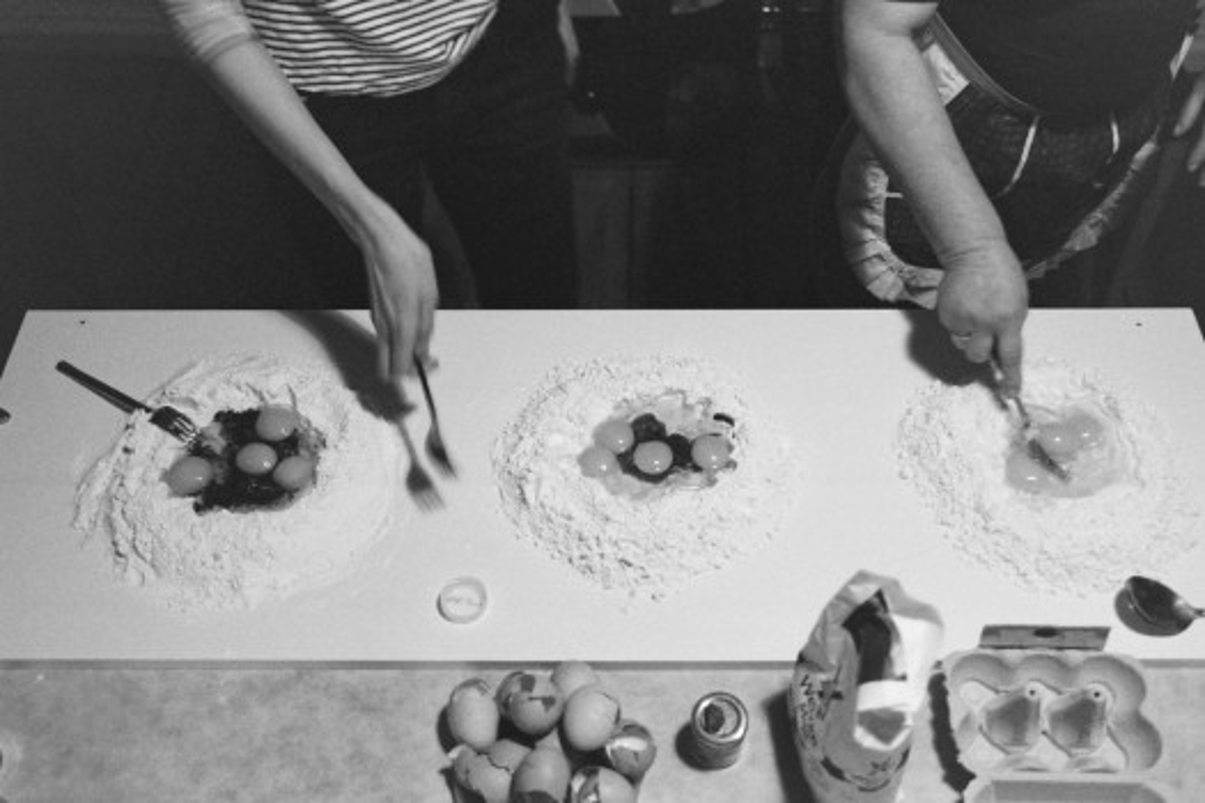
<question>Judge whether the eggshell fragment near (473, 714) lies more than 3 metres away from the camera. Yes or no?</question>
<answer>No</answer>
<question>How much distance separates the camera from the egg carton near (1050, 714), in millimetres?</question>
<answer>1191 millimetres</answer>
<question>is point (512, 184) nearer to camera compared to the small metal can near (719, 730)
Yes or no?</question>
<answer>No</answer>
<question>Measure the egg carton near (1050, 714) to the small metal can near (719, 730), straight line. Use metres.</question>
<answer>0.250 metres</answer>
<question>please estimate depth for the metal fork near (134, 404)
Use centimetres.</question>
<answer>140.4 centimetres</answer>
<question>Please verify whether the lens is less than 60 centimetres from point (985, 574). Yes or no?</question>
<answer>No</answer>
